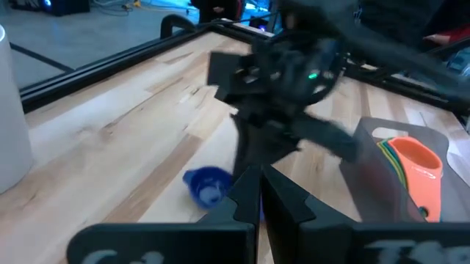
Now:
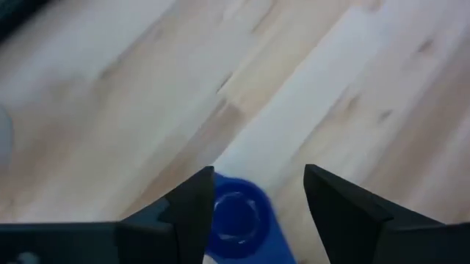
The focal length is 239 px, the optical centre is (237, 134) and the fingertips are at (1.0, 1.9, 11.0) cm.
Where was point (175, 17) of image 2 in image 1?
[150, 102]
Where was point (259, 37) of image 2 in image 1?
[200, 109]
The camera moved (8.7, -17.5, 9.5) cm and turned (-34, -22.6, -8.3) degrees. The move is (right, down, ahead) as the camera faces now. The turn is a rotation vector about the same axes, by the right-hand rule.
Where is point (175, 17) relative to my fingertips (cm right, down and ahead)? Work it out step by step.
In image 1: (150, 102)
Lens distortion: small
Corrected for the turn = (150, 102) rotated by (34, 22.6, 8.3) degrees = (258, -80)
Parallax in y = -80 - 17 = -97 px
Pixels from centre = -80 - 134 = -214 px
Depth = (focal length × move down - pixels from centre × move ahead) / parallax = (239 × (-17.5) - (-214) × 9.5) / (-97) = (-4182.5 - (-2033)) / (-97) = -2149.5 / (-97) = 22.2 cm
Right of the camera = (x - centre x) × depth / focal length = (175 - 237) × 22.2 / 239 = -5.8 cm
Down from the camera = (y - centre y) × depth / focal length = (17 - 134) × 22.2 / 239 = -10.9 cm
Offset = (right, down, depth) - fingertips = (-5.8, -10.9, 22.2) - (1.0, 1.9, 11.0) = (-6.8, -12.8, 11.2) cm
Between the fingers? no
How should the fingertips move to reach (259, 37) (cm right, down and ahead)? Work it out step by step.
In image 1: (200, 109)
Lens distortion: small
Corrected for the turn = (200, 109) rotated by (34, 22.6, 8.3) degrees = (321, -70)
Parallax in y = -70 - 37 = -107 px
Pixels from centre = -70 - 134 = -204 px
Depth = (focal length × move down - pixels from centre × move ahead) / parallax = (239 × (-17.5) - (-204) × 9.5) / (-107) = (-4182.5 - (-1938)) / (-107) = -2244.5 / (-107) = 21.0 cm
Right of the camera = (x - centre x) × depth / focal length = (259 - 237) × 21.0 / 239 = 1.9 cm
Down from the camera = (y - centre y) × depth / focal length = (37 - 134) × 21.0 / 239 = -8.5 cm
Offset = (right, down, depth) - fingertips = (1.9, -8.5, 21.0) - (1.0, 1.9, 11.0) = (0.9, -10.4, 10.0) cm
Between the fingers? no
